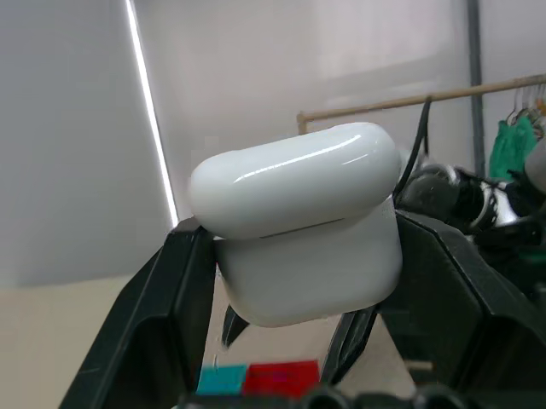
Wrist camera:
The straight-line distance between the surface at [286, 279] and the case @ [299, 221] is 1.7 cm.
Between the surface at [482, 204] and the case @ [299, 221], the more distant from the lens is the surface at [482, 204].
The camera's distance to the surface at [375, 221] comes out to 8.5 cm.
The surface at [197, 249] lies at roughly 7.9 cm from the camera.
Measured from the camera, the surface at [286, 279] is 8.7 cm away.
The surface at [260, 160] appears at a camera distance of 7.8 cm.
